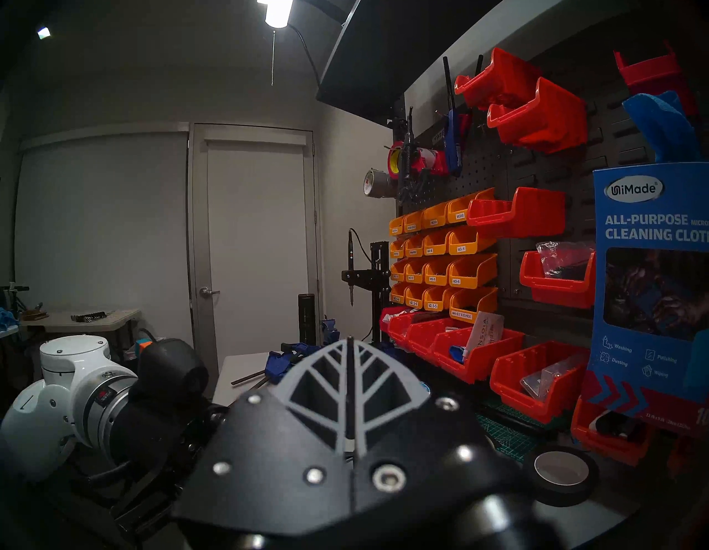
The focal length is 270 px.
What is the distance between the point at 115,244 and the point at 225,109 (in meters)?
1.483

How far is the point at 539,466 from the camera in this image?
12.34 inches

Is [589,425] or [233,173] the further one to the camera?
[233,173]

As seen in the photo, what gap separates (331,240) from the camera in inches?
86.55

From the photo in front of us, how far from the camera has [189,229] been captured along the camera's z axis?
2140mm

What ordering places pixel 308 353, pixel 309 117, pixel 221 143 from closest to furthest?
pixel 308 353 → pixel 221 143 → pixel 309 117

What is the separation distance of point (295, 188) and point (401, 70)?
5.984 ft

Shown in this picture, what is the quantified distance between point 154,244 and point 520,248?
252.4 centimetres

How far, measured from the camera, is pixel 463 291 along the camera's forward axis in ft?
2.101

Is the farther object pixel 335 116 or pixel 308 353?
pixel 335 116

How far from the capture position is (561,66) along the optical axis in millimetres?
393

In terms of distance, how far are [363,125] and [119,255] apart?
2.165m

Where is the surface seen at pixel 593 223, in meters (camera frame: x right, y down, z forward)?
(0.406, -0.083, 0.390)

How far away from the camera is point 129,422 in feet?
0.557

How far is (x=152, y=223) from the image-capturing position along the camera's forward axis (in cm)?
207.3

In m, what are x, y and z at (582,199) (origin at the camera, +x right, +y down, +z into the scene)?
(0.401, -0.127, 0.406)

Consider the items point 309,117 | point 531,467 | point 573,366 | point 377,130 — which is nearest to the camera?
point 531,467

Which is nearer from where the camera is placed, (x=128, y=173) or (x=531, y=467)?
(x=531, y=467)

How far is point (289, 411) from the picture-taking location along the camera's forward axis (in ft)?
0.237

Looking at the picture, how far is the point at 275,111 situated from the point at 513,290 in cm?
256.0

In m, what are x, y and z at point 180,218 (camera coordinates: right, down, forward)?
(-1.429, -0.462, 2.145)

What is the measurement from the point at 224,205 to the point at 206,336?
3.717 feet

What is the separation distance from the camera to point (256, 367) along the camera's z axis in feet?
2.545
